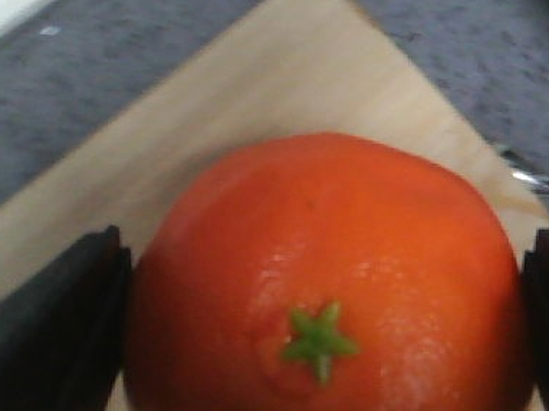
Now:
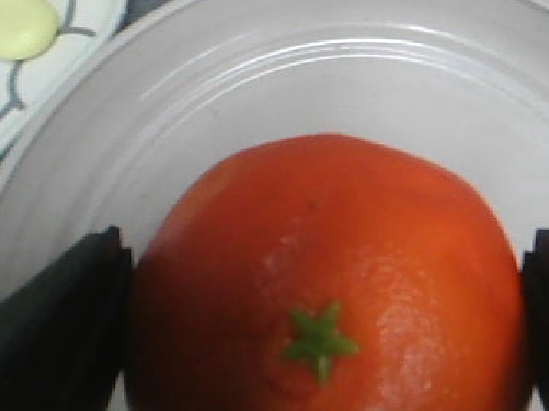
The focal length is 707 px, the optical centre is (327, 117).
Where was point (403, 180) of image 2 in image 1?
moved
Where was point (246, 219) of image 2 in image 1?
moved
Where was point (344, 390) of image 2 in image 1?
moved
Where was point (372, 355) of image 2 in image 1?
moved
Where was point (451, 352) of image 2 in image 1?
moved
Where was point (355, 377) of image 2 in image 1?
moved
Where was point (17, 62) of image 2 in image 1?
out of view
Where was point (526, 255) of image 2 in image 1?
on the gripper
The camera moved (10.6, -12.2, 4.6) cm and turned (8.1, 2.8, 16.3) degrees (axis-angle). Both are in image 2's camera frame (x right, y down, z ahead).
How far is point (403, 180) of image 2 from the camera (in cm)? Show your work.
In image 1: it moved, so can't triangulate
Depth ≈ 11.5 cm
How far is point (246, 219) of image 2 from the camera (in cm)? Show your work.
In image 1: it moved, so can't triangulate
Depth ≈ 10.9 cm
